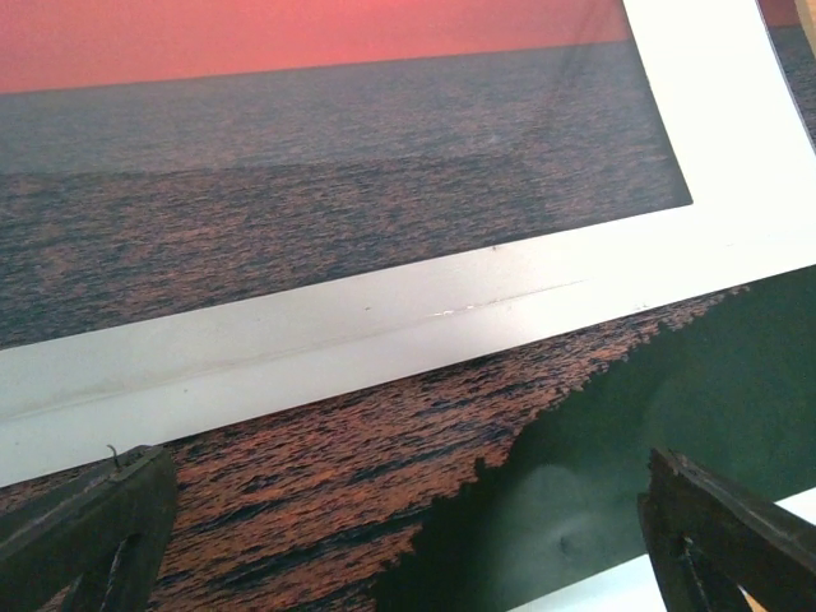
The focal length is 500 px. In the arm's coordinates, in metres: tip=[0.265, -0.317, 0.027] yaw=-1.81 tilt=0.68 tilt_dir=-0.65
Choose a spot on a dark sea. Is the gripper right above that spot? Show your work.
Dark sea: at (180, 196)
Spot straight below the gripper: (379, 462)
Error right in the picture ≈ -0.047 m
Error up in the picture ≈ 0.059 m
Picture right, in the arm's axes = (cos(yaw), sin(yaw)) = (cos(-1.81), sin(-1.81)) = (-0.237, -0.972)
Picture up, in the arm's axes = (-sin(yaw), cos(yaw)) = (0.972, -0.237)
Move = error right × picture right + error up × picture up = -0.047 × (-0.237, -0.972) + 0.059 × (0.972, -0.237) = (0.068, 0.032) m
New position = tip + move = (0.265, -0.317) + (0.068, 0.032) = (0.333, -0.285) m
Distance to move = √(0.068² + 0.032²) = 0.075 m
Lined up (within 0.02 m)? 0.075 ≥ 0.02, so no
